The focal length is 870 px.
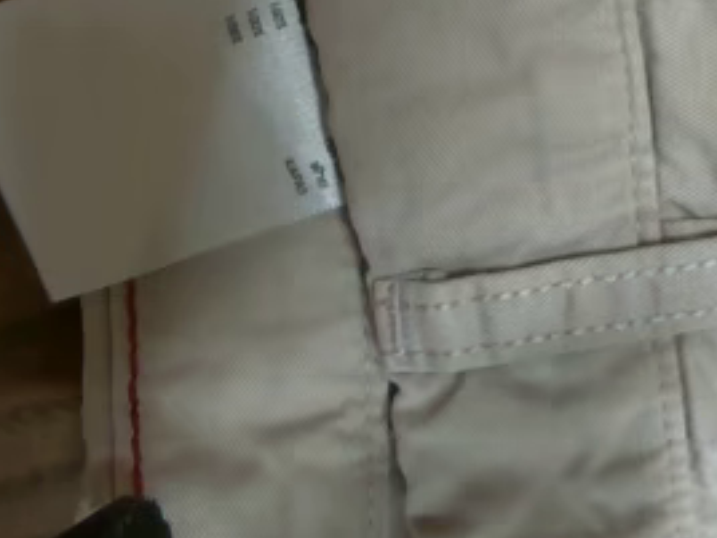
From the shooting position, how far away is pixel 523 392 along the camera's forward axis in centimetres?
12.3

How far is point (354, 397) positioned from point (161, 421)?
0.026m

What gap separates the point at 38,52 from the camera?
0.111m

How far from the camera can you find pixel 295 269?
121 mm

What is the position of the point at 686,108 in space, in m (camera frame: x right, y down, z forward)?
(0.047, -0.023, 0.119)

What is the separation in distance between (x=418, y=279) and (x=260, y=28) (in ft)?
0.128

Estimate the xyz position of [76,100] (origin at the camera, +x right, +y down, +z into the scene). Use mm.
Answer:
(-34, -21, 112)

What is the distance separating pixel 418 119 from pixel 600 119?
25mm

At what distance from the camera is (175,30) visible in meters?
0.111

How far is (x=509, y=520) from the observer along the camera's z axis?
0.127 meters

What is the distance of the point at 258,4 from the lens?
0.112 meters

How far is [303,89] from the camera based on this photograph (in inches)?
4.51

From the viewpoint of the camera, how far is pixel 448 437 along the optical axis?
125mm

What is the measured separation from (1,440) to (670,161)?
0.100m

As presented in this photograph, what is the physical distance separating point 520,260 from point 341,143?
1.16 inches

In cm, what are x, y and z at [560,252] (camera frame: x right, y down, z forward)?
(2.9, -0.2, 12.0)

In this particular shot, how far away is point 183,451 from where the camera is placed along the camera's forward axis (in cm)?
12.3

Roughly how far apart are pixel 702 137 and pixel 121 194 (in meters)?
0.080
